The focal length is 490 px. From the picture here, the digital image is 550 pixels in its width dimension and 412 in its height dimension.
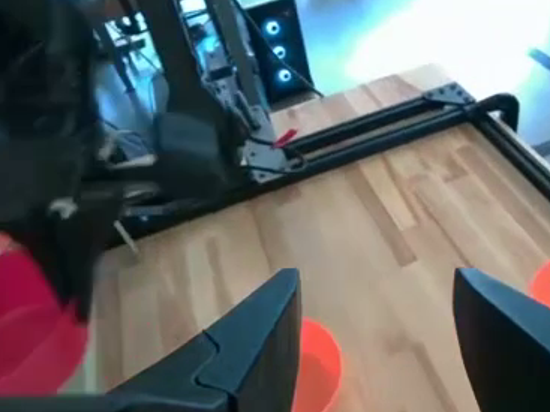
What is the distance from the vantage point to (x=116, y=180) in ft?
0.968

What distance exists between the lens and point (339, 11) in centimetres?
307.3

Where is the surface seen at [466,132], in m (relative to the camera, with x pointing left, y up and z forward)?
(-0.285, 0.110, 0.696)

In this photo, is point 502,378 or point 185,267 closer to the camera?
point 502,378

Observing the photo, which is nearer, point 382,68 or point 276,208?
point 276,208

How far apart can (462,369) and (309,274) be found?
0.206 m

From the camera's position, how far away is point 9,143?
0.238 m

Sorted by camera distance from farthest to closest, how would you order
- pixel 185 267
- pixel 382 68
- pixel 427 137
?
pixel 382 68
pixel 427 137
pixel 185 267

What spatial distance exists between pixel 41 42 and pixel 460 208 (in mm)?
492

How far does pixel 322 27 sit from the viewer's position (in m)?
2.945

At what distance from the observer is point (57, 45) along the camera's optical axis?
10.44 inches

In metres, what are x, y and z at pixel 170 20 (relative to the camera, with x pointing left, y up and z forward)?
(0.110, 0.200, 0.547)

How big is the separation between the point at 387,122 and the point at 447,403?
43.6 cm

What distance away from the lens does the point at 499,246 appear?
1.772 feet

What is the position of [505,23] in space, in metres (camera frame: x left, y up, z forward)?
(-1.261, 1.004, 2.529)

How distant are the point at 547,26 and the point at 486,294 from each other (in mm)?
2891

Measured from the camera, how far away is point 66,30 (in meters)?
0.270

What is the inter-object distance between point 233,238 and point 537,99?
73.99 inches

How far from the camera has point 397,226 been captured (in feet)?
1.970

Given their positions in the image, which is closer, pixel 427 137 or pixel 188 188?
pixel 188 188

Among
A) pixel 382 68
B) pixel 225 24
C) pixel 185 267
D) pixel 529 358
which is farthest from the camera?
pixel 382 68

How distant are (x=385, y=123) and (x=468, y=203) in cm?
20.0

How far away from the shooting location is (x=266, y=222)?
0.665m
